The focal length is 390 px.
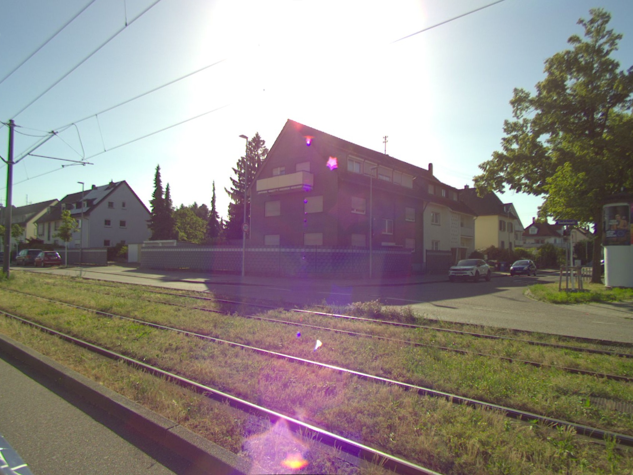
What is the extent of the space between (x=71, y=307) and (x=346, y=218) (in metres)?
20.7

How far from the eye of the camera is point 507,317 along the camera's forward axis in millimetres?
10772

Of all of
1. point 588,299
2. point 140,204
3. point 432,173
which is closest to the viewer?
point 588,299

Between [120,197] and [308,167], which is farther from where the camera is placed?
[120,197]

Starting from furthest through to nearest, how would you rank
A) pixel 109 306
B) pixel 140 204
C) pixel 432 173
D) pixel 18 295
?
pixel 140 204
pixel 432 173
pixel 18 295
pixel 109 306

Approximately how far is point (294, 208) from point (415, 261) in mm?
12967

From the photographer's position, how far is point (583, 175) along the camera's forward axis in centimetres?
1708

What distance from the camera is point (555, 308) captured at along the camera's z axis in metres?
13.8

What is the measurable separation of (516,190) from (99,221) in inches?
2083

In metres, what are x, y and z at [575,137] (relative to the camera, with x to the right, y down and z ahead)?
(15.20, -5.70, 23.89)

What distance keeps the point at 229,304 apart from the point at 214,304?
1.49 ft

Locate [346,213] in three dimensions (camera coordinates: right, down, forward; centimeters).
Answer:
(216, -168, 2891)

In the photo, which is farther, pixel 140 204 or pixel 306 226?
pixel 140 204

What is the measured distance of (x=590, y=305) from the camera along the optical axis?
553 inches

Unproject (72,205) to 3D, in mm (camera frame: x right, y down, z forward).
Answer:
(-37518, -4791, 59248)

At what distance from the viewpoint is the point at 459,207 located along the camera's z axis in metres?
44.2

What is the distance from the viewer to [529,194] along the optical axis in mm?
27140

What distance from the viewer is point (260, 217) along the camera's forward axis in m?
33.7

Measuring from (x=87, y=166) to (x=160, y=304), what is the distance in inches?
496

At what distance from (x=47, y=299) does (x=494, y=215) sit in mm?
54274

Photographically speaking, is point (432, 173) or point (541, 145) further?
point (432, 173)

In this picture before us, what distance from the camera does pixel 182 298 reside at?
1271cm

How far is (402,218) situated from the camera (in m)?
35.0
